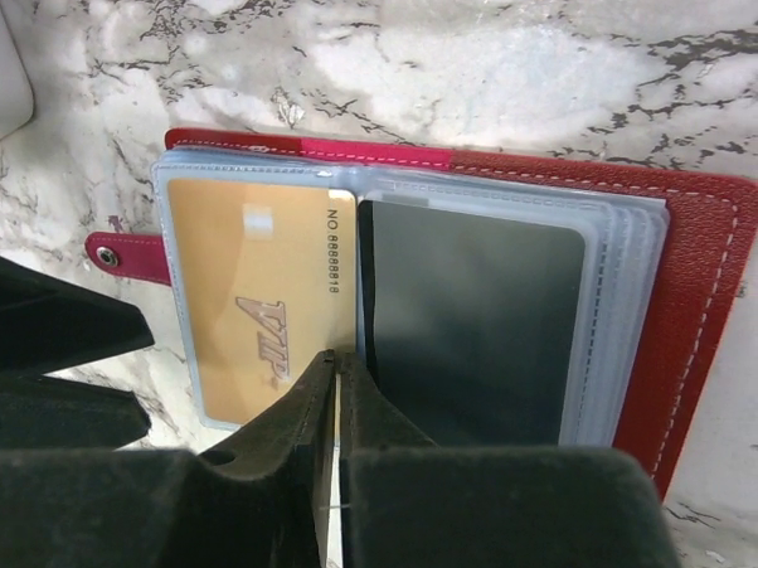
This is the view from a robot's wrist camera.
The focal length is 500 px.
- Measure the sideways offset of the dark grey card near (471, 296) from the jaws. Report lengths in centimeters. Digits only. Positive means right.
= 3.0
- Gripper needs to go left or right to reach the gold card near (267, 251)?
= left
- In the direction the fingers point, how far is the gold card near (267, 251) ahead of the jaws (centimeters)? Digits only.
= 2.0
- What's the depth of the dark grey card near (471, 296) in this frame (centimeters)? Digits only.
= 10.7
